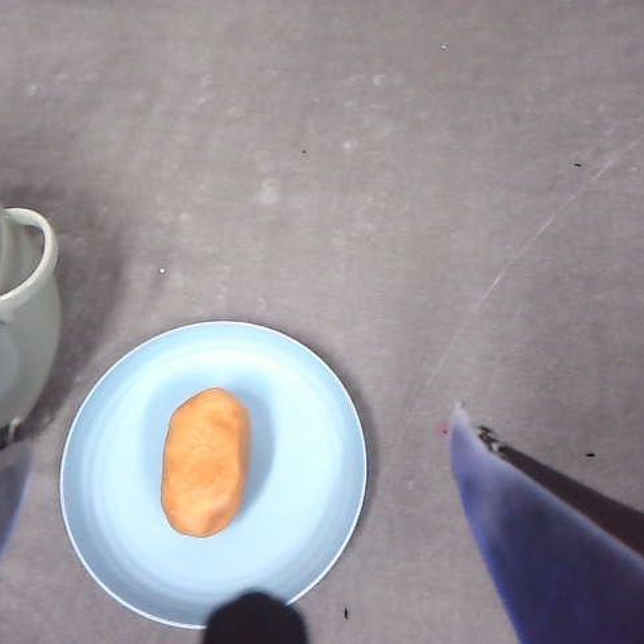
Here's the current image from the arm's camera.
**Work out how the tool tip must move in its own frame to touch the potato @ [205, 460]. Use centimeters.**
2.3 cm left, 13.5 cm down and 18.9 cm forward

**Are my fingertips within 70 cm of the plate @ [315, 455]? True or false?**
True

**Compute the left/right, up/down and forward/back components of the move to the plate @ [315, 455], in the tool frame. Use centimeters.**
4.8 cm right, 16.1 cm down and 23.2 cm forward

